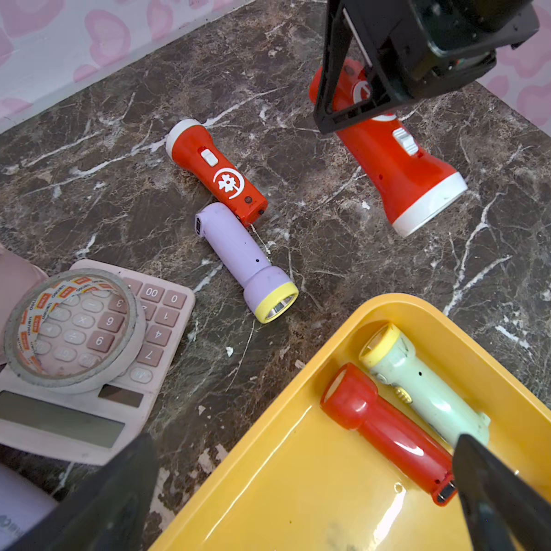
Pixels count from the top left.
**Question:** From the gripper's perspective, how far above or below its aim is the white emblem seen at column 232, row 182 (cm)? Reply in plain English.
**Answer:** About 2.3 cm up.

**Question:** Should the jaws be shifted right to match up with the lilac flashlight seen at column 269, row 288?
**Answer:** no

**Question:** Approach-axis distance from fingertips to the white emblem seen at column 232, row 182, please. Report lengths in cm. Reply in plain English.
**Answer:** I'd say 25.7 cm.

**Question:** How far off are the gripper fingertips from the red flashlight seen at column 351, row 402 (cm)? Reply in plain English.
**Answer:** 16.1 cm away.

**Question:** Relative to my fingertips, how far to the side is the white emblem seen at column 232, row 182 (cm)? Reply in plain English.
**Answer:** 7.4 cm to the left or so.

**Question:** How far ahead, along the approach direction, is the lilac flashlight seen at column 269, row 288 from the gripper fingers (cm)? Reply in plain English.
**Answer:** 17.3 cm or so.

